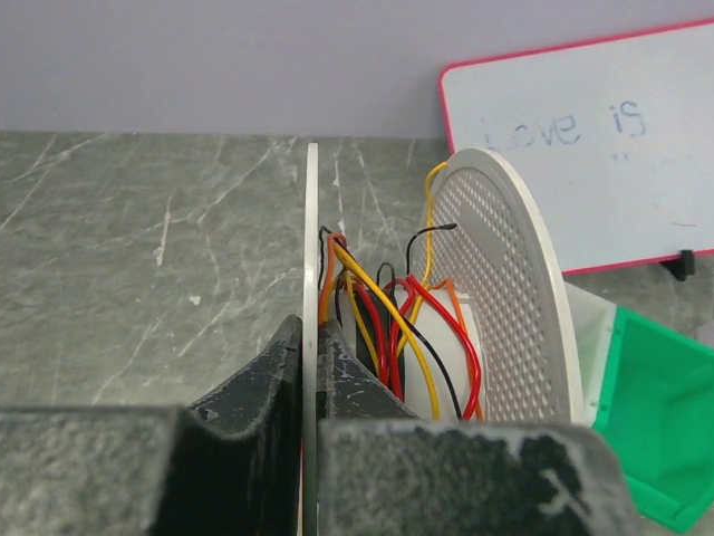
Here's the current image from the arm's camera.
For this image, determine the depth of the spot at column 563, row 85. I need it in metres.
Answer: 0.639 metres.
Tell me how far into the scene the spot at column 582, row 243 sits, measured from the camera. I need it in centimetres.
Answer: 60.9 centimetres.
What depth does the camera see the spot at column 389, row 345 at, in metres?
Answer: 0.173 metres.
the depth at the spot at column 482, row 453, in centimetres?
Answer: 3.3 centimetres.
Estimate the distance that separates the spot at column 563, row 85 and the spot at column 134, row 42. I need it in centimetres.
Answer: 54.4 centimetres.
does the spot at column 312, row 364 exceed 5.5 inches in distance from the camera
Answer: No.
